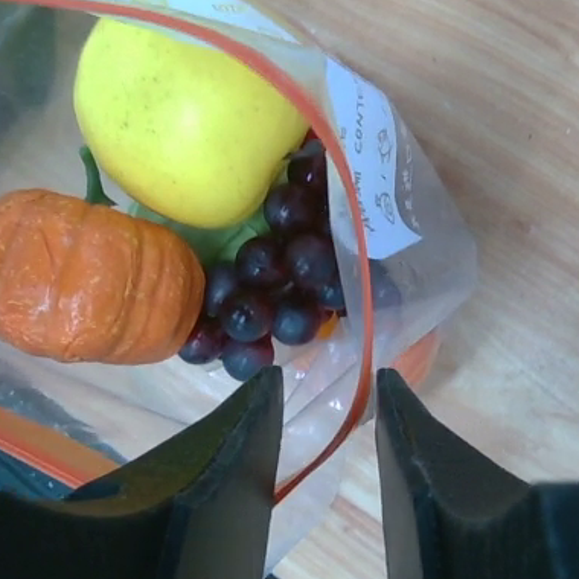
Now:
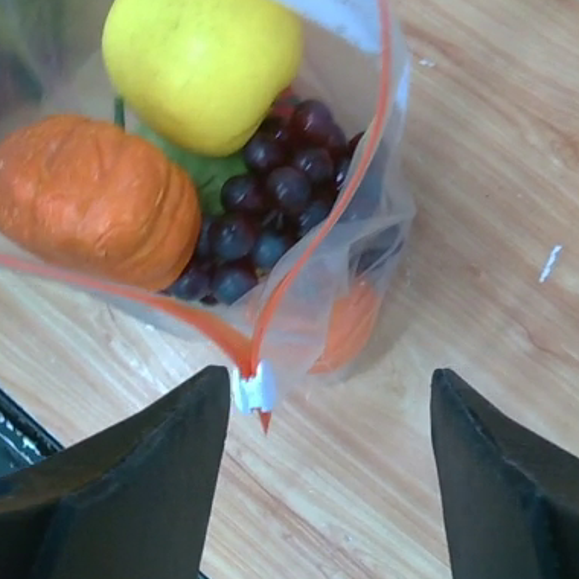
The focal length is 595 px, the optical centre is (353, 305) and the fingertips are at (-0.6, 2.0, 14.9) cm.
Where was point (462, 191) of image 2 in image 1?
[500, 135]
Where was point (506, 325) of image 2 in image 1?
[566, 283]
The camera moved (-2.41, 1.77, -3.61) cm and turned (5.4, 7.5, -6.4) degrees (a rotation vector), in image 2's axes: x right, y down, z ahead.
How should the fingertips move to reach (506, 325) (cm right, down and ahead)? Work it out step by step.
Same point in image 1: (566, 283)
Lens distortion: small
Without the rotation = (566, 283) rotated by (-5.4, -7.5, 6.4) degrees = (480, 358)
Shift in y = 358 - 325 = 33 px
Pixels from centre = 358 - 305 = 53 px
Depth = (focal length · move down - pixels from centre · move ahead) / shift = (595 · 1.77 - 53 · (-3.61)) / 33 = (1053.15 - (-191.33)) / 33 = 1244.48 / 33 = 37.7 cm
Right of the camera = (x - centre x) · depth / focal length = (506 - 353) · 37.7 / 595 = 9.7 cm
Down from the camera = (y - centre y) · depth / focal length = (325 - 305) · 37.7 / 595 = 1.3 cm
From the fingertips = (right, down, depth) - fingertips = (9.7, 1.3, 37.7) - (-0.6, 2.0, 14.9) = (10.3, -0.7, 22.8) cm
Is that point where the fingertips would close? no
